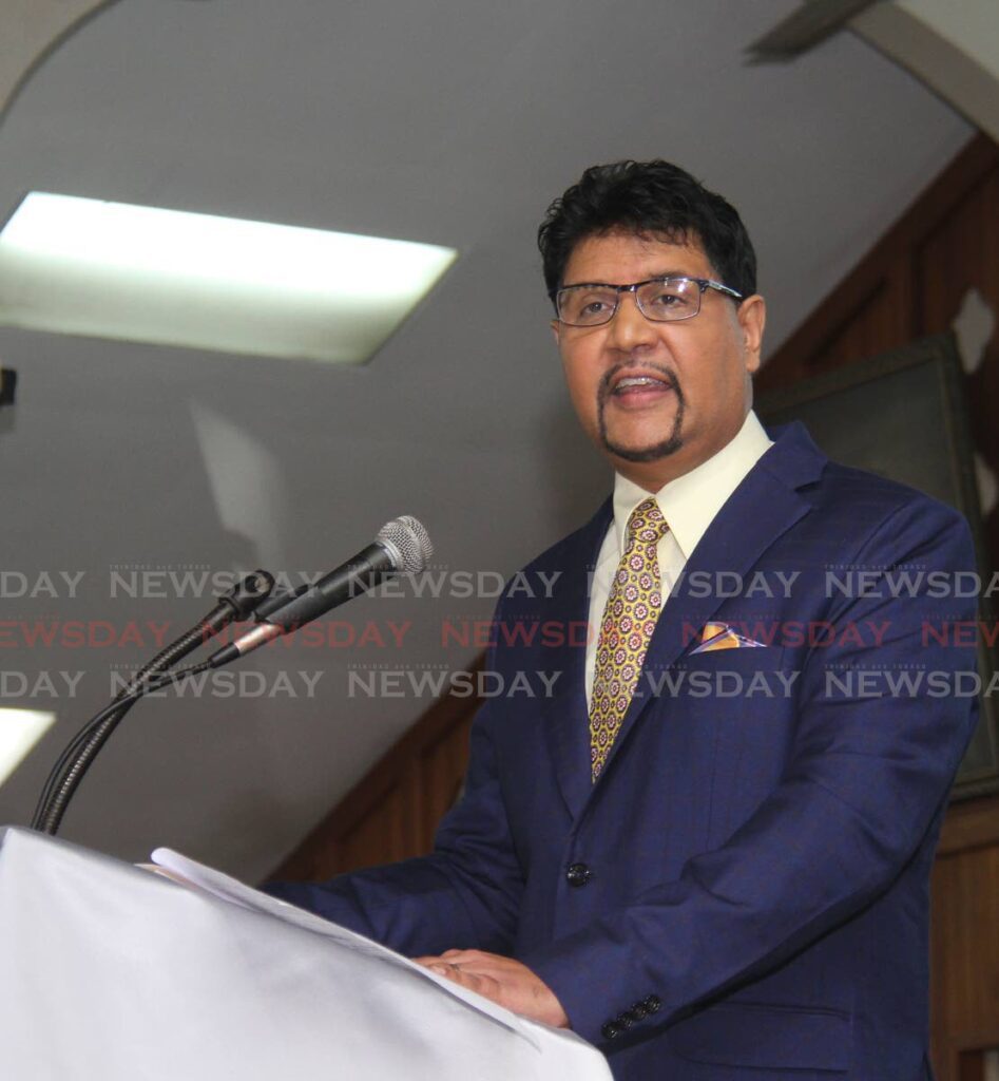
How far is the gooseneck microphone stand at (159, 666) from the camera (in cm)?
227.9
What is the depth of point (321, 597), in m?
2.33
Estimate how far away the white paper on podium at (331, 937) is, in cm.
200.9
